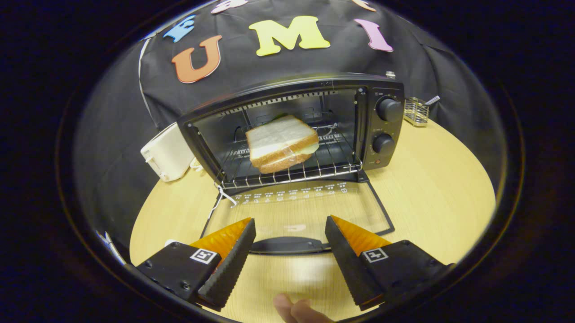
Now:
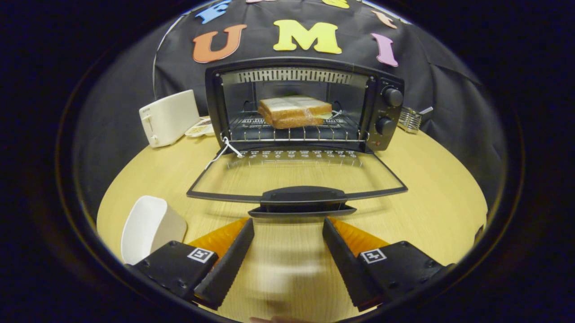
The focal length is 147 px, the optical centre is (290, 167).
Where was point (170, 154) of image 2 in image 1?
[182, 187]
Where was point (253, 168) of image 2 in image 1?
[251, 204]
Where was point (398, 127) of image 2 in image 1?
[404, 123]
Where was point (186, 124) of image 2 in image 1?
[188, 156]
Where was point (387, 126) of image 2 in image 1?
[386, 146]
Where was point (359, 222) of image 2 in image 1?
hidden
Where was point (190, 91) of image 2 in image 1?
hidden
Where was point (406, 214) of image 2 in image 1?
hidden
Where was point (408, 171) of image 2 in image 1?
[414, 186]
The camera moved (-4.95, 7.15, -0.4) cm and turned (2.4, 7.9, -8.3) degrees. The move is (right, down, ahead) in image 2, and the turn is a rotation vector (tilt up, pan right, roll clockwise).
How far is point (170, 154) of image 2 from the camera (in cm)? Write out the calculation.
Match in image 1: (182, 187)
Lens distortion: too large to triangulate
Depth ≈ 28.5 cm
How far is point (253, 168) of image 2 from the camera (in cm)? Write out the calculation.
Match in image 1: (251, 204)
Lens distortion: too large to triangulate
Depth ≈ 24.0 cm
